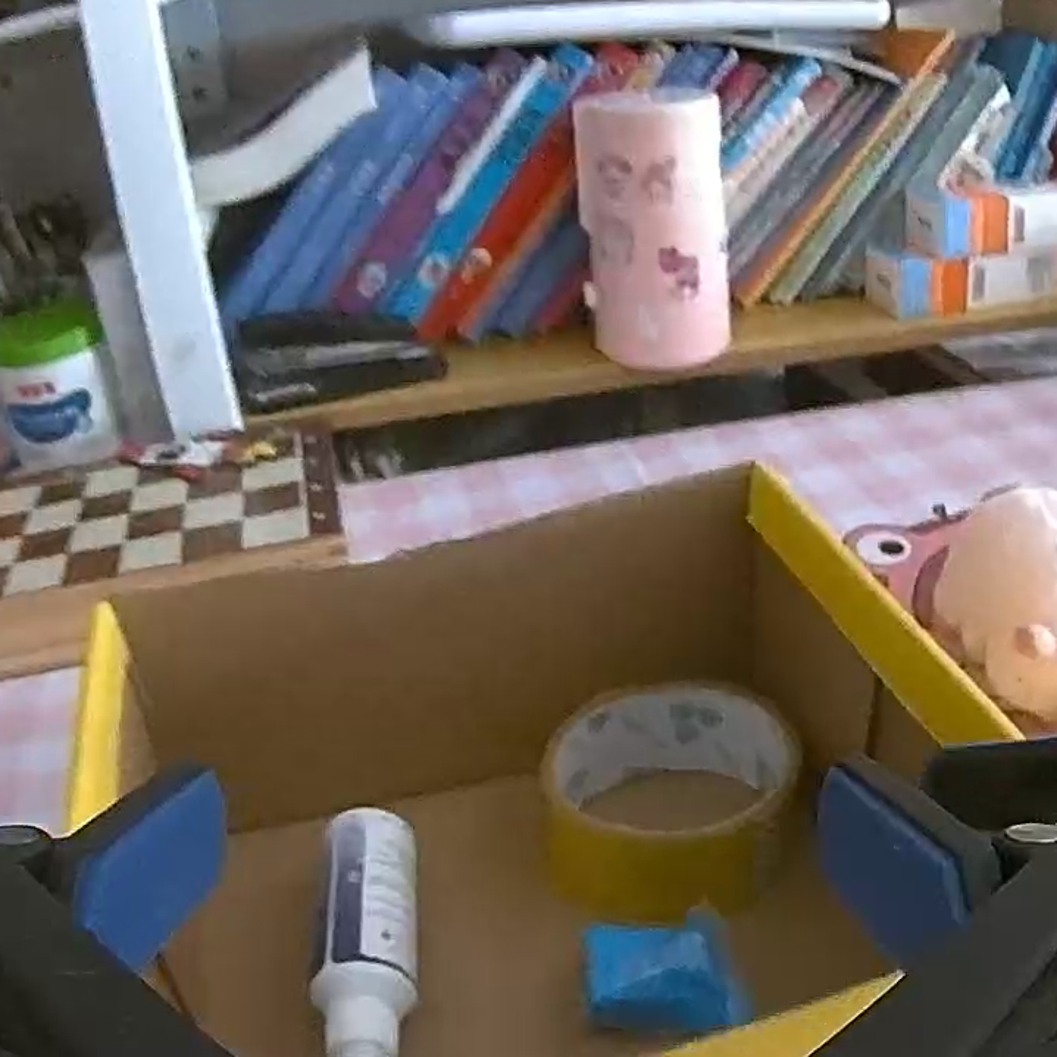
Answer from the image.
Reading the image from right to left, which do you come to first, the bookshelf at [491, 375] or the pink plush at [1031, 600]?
The pink plush.
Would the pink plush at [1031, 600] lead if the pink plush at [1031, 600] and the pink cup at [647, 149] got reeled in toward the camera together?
Yes.
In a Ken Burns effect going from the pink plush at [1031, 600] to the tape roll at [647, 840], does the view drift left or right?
Left.
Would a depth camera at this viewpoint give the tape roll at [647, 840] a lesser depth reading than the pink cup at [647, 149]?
Yes.
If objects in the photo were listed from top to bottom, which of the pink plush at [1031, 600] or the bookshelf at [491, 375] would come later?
The pink plush.
